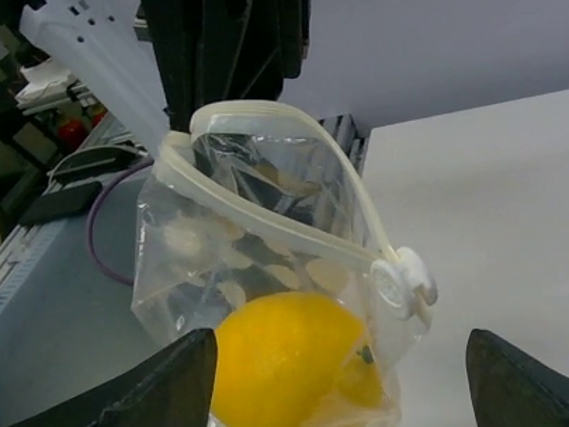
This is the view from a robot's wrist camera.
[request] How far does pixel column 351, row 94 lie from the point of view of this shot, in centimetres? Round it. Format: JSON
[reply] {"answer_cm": 81}
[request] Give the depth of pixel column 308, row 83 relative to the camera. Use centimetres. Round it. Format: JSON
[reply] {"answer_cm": 81}
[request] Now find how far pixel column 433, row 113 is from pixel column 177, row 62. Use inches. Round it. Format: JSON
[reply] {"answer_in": 25}
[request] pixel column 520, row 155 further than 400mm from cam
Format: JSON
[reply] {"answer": true}
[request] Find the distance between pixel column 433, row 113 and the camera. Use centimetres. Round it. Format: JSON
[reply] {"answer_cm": 79}
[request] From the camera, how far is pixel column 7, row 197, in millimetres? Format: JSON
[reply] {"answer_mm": 2237}
